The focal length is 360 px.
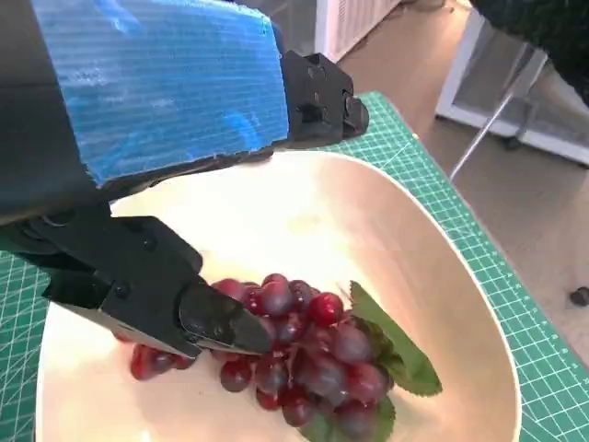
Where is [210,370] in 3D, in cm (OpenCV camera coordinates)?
(-5.2, 9.2, 22.4)

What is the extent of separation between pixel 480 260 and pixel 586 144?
1.64 metres

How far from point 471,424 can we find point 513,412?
0.03 metres

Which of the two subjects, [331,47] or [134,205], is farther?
[331,47]

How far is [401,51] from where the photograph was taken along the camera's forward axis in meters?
2.13

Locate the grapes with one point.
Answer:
[304,354]

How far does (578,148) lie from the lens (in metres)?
1.48

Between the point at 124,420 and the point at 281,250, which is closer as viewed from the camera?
the point at 124,420

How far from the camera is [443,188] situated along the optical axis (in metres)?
0.33

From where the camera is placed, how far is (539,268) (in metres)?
1.20

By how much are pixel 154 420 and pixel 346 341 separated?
0.415ft

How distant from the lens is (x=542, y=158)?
1.55 m

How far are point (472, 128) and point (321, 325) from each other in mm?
1735

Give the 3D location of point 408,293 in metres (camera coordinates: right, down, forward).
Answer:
(0.081, 0.049, 0.252)

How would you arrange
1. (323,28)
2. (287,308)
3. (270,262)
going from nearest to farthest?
(287,308), (270,262), (323,28)

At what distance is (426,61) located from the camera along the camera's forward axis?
6.744 ft

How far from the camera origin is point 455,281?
0.22 metres

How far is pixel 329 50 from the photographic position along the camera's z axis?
5.811 ft
